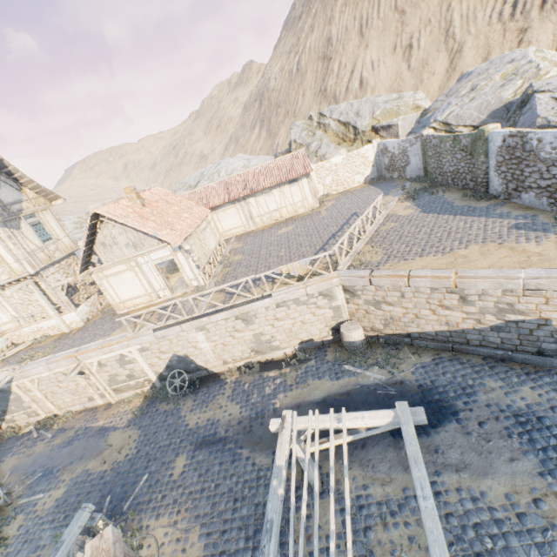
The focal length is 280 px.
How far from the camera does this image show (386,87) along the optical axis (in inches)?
1620

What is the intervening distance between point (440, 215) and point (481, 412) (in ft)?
30.4

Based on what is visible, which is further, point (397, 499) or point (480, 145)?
point (480, 145)

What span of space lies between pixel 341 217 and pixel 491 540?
16.3m

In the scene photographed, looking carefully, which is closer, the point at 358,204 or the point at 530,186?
the point at 530,186

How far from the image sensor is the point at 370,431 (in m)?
6.58

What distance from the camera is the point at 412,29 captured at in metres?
41.8

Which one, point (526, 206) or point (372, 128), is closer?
point (526, 206)

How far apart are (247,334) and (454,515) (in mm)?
9264

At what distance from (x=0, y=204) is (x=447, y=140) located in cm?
2492

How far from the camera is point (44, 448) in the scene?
1365cm

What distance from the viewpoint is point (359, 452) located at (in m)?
8.71

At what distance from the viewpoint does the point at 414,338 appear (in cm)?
1152

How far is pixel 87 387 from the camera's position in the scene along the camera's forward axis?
14656 mm

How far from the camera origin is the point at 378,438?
889 centimetres

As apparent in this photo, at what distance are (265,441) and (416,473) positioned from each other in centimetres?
627

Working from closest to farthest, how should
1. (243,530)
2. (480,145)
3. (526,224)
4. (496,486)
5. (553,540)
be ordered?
(553,540) < (496,486) < (243,530) < (526,224) < (480,145)

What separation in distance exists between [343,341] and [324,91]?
51.5 m

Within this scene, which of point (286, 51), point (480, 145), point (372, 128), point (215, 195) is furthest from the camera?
point (286, 51)

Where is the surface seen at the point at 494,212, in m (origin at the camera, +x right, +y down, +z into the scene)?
(9.59, -2.91, 12.34)

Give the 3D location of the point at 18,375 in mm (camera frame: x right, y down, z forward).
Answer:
(-13322, 4976, 14281)

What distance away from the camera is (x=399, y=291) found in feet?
35.2

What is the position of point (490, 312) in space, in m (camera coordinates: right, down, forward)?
(7.06, 1.15, 9.28)
